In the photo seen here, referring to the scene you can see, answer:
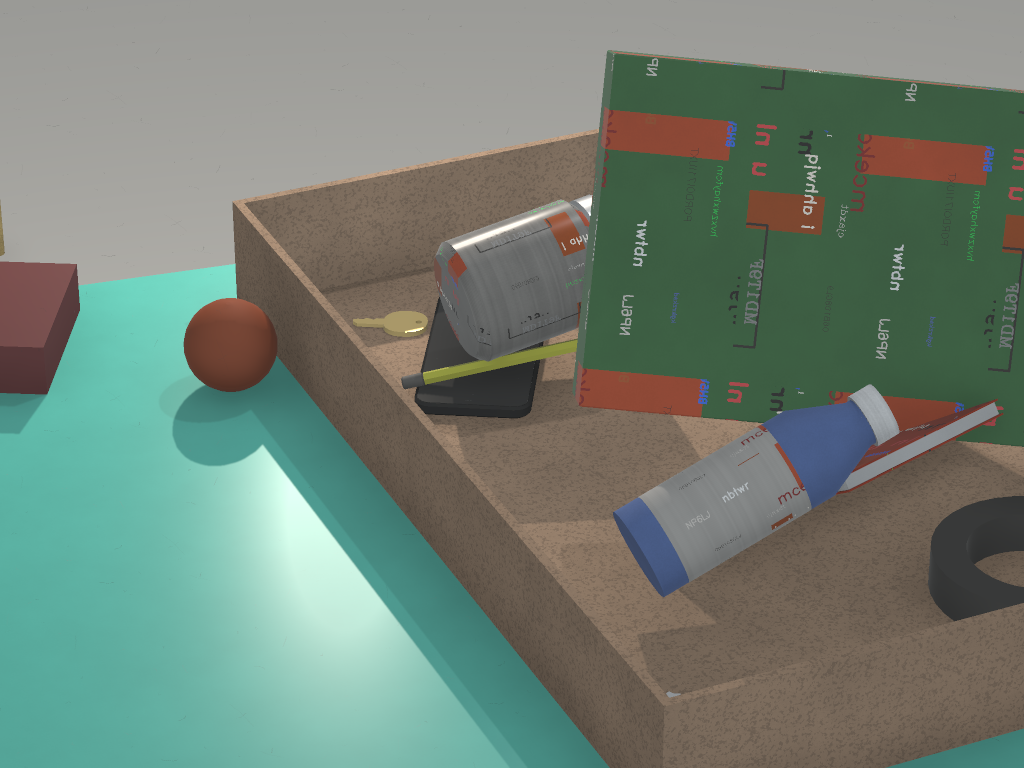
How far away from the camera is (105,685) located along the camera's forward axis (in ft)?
5.808

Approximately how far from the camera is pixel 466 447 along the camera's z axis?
1.977 metres

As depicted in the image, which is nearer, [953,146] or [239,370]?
[953,146]

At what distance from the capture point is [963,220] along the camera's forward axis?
1835 mm

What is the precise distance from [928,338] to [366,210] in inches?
17.45

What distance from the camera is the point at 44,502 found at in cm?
193.0

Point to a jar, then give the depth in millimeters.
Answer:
[515,279], 1989 millimeters

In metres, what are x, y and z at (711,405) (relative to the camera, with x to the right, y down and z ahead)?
(0.109, 0.012, 1.842)

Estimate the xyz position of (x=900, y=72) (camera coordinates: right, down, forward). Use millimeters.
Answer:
(477, -383, 4129)

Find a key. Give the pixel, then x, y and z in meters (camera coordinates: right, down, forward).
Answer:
(398, 323), at (-0.071, -0.038, 2.103)

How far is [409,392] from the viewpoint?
2.034 meters

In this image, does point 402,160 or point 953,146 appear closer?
point 953,146

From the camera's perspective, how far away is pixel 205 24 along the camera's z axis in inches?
167.71

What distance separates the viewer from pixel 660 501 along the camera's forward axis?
5.664 ft

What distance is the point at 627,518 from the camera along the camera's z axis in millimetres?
1726

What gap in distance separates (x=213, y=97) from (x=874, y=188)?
2.320 metres

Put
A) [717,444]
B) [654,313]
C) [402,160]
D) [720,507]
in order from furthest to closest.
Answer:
[402,160], [717,444], [654,313], [720,507]

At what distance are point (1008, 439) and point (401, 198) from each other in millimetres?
474

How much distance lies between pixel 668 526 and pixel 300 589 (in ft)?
0.787
